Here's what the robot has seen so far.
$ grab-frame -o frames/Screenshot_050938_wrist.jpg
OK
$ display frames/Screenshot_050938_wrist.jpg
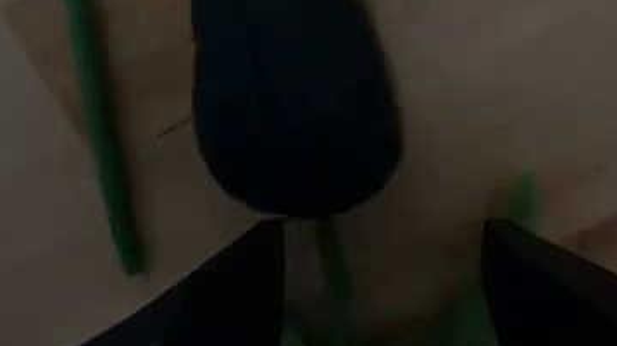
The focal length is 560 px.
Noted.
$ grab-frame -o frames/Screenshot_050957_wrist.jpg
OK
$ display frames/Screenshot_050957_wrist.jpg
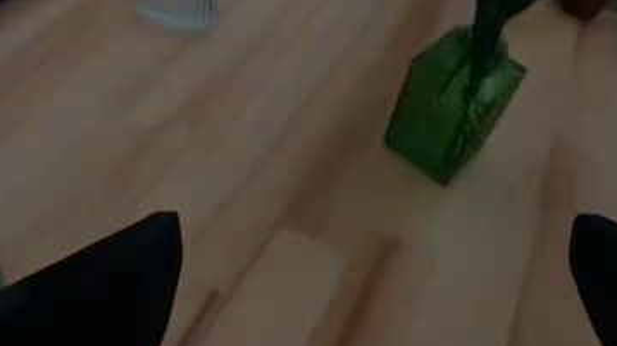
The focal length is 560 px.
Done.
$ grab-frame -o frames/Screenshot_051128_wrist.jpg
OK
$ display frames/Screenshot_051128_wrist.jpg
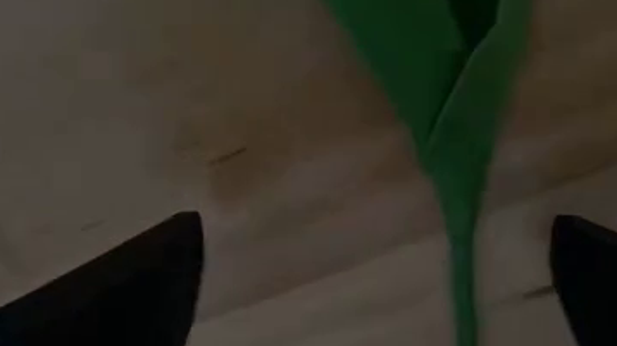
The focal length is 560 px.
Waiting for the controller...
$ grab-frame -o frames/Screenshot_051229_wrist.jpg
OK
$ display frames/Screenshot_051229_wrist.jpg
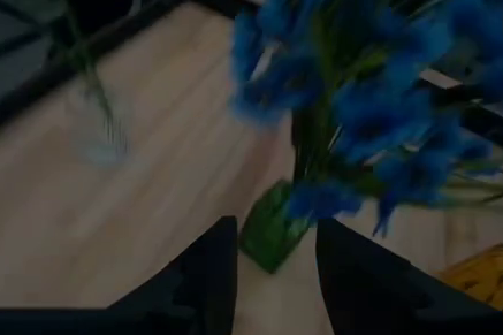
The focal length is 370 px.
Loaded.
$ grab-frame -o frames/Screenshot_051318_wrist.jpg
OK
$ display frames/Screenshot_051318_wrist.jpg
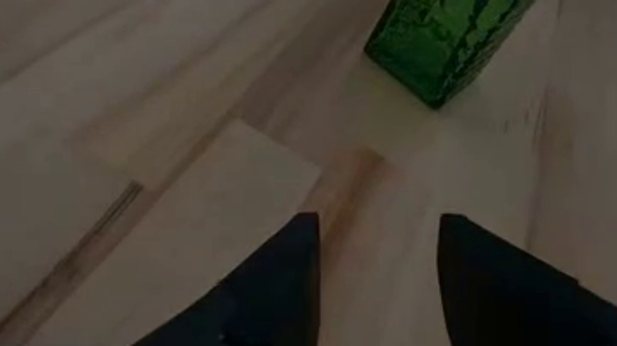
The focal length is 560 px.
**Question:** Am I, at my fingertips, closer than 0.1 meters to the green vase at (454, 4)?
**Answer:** nope

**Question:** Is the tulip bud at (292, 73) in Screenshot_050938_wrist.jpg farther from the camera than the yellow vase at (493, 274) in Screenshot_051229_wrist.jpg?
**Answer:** nope

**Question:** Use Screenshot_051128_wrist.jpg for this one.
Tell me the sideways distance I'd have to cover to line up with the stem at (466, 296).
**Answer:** 0.019 meters to the right

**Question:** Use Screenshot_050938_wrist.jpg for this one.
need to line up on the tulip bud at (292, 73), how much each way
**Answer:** 0.017 meters to the left and 0.034 meters up

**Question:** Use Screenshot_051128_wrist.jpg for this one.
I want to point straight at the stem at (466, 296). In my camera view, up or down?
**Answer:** down

